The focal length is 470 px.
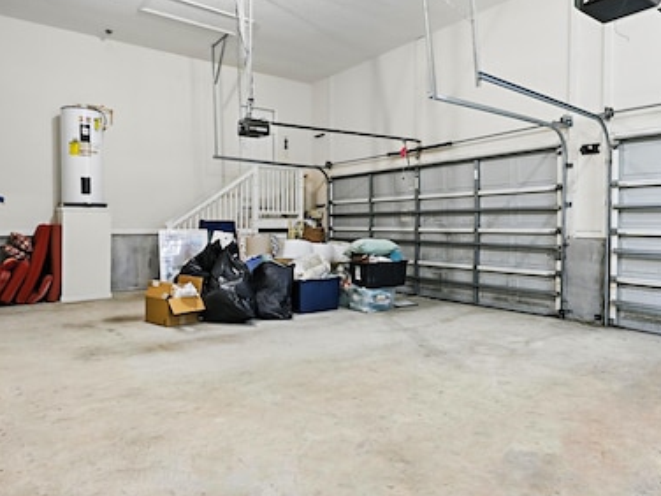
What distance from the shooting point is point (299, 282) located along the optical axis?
16.3 ft

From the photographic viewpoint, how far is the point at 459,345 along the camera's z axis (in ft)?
11.8

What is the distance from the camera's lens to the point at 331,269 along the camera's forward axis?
580 cm

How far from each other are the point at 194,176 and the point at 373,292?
12.4ft

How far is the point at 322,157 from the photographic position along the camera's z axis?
8.30 metres

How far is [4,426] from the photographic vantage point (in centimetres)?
225

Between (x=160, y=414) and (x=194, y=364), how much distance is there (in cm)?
80

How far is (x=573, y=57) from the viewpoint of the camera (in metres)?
4.52

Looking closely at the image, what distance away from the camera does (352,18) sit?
5.79 m

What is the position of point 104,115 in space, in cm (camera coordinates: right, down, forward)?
(-291, -174, 629)

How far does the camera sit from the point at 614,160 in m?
4.18

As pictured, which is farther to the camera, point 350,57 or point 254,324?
point 350,57

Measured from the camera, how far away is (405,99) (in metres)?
6.58

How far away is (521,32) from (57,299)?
245 inches

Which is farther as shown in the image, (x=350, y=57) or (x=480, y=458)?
(x=350, y=57)

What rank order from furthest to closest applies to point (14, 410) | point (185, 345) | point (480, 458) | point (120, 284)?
point (120, 284) → point (185, 345) → point (14, 410) → point (480, 458)

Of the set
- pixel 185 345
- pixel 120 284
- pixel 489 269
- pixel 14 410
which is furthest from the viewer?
pixel 120 284

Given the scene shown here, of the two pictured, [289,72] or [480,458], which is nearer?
[480,458]

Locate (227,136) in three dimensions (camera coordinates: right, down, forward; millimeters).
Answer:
(-1614, -1802, 7602)

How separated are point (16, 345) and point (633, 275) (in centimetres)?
511

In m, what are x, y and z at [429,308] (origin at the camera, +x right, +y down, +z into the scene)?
(1.14, 0.68, 5.32)

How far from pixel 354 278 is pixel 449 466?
3413 millimetres

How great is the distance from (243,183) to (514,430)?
5.96 m
